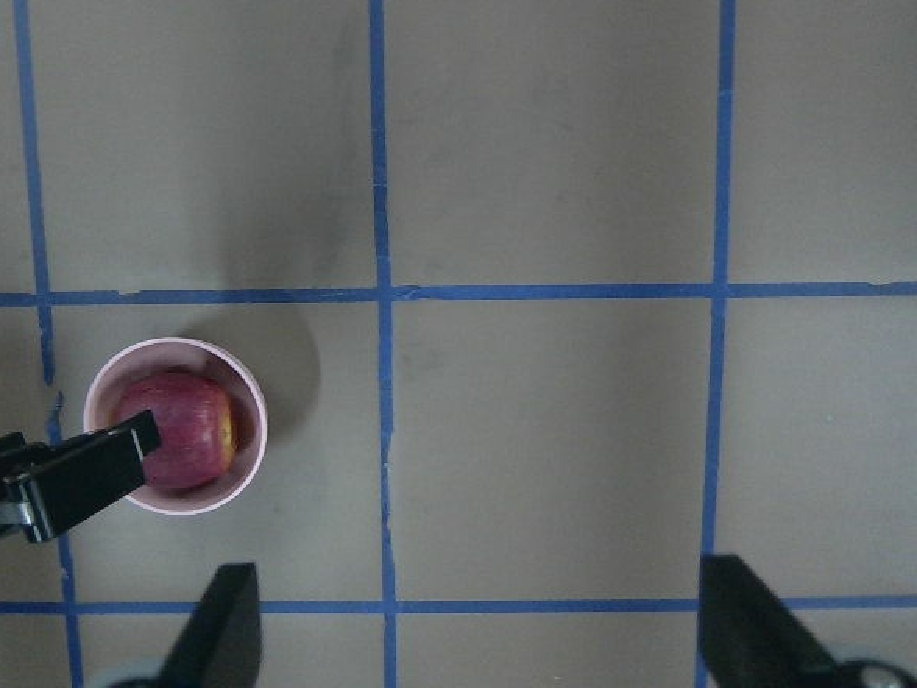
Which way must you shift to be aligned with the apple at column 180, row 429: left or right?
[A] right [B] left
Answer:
B
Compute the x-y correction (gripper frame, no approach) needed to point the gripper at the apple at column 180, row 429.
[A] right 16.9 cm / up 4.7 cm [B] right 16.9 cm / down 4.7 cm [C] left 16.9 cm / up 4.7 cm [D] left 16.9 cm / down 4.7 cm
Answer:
D
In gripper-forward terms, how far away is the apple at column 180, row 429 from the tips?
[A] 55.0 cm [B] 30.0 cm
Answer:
B
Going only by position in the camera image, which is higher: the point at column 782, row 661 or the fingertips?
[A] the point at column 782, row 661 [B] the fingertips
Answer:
B
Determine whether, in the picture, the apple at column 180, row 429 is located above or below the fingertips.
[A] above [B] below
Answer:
A
